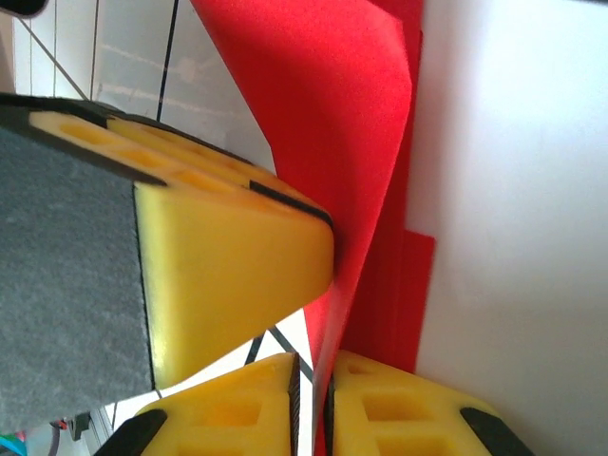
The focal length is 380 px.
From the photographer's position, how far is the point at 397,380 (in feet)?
0.241

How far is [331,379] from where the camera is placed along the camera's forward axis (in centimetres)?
7.7

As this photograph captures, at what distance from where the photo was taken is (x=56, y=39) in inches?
11.11

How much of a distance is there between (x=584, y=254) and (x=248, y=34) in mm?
84

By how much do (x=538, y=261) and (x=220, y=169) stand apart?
0.066m

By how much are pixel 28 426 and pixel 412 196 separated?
83mm

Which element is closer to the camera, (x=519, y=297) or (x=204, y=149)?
(x=519, y=297)

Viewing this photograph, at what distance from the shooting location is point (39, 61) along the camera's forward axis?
1.097ft

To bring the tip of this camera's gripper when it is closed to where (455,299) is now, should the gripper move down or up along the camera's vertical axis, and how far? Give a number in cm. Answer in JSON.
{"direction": "up", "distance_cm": 2.1}

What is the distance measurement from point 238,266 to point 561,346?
55 millimetres

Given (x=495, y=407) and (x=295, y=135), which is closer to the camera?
(x=495, y=407)

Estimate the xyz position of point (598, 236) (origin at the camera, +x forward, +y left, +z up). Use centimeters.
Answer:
(5.7, -4.5, -0.1)

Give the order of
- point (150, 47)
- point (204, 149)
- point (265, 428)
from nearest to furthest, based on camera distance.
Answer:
point (265, 428), point (204, 149), point (150, 47)

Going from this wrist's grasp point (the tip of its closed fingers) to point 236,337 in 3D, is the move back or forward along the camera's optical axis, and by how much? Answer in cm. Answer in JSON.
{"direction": "back", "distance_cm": 2.7}

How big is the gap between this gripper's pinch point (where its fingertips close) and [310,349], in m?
0.007

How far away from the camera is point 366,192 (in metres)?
0.080

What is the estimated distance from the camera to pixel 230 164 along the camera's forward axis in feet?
0.323

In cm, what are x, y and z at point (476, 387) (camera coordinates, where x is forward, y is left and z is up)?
(7.3, -3.4, -3.0)

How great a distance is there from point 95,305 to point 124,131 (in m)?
0.050

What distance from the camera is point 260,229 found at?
0.212 feet

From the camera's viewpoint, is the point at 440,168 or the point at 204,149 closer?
the point at 440,168

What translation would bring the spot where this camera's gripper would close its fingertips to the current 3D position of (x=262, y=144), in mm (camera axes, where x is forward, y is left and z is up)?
(20, 14, 61)

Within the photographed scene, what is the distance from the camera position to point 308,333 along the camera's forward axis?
9.8 centimetres

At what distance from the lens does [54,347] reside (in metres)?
0.061

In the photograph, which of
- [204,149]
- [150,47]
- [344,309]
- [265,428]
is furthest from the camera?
[150,47]

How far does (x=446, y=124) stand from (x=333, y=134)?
0.082ft

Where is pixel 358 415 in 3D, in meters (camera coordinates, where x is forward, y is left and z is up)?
(0.062, -0.009, -0.031)
